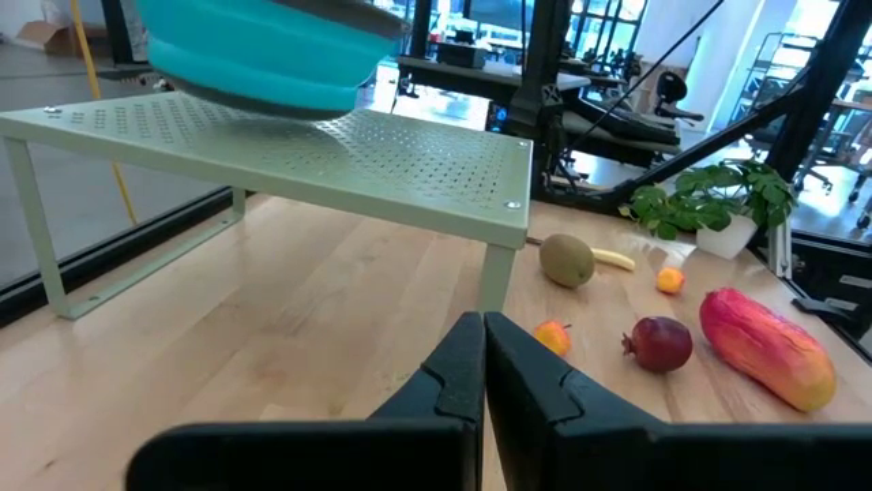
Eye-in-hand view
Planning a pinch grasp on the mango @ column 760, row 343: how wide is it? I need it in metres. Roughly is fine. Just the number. 0.06
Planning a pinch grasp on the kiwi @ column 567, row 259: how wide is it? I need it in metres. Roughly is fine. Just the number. 0.06
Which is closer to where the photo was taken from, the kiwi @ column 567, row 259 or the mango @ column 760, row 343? mango
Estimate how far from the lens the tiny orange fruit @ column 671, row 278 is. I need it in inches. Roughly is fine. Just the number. 20
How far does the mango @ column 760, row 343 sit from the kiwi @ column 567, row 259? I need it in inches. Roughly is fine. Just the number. 7
